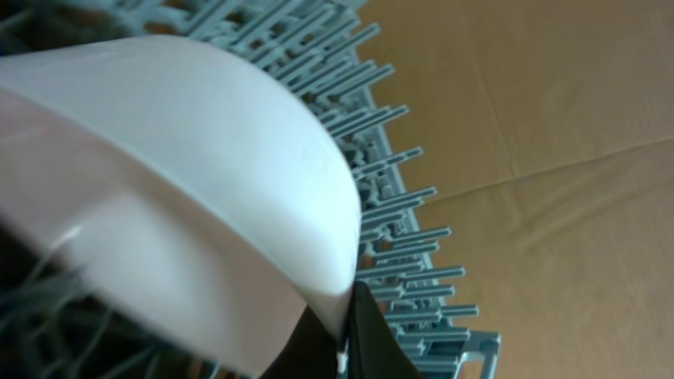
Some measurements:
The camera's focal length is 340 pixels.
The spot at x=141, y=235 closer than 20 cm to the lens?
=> Yes
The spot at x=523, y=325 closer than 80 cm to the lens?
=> Yes
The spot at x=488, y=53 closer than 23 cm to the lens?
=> No
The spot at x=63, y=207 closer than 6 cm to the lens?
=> No
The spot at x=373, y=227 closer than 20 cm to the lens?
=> No
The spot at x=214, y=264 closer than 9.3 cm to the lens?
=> No
